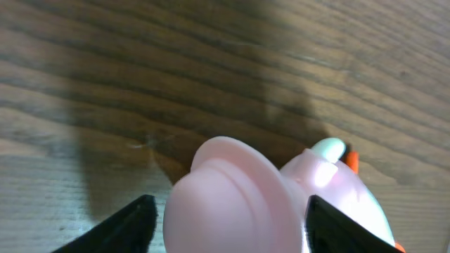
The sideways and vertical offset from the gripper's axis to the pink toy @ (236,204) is 0.4 centimetres right and 1.8 centimetres up.
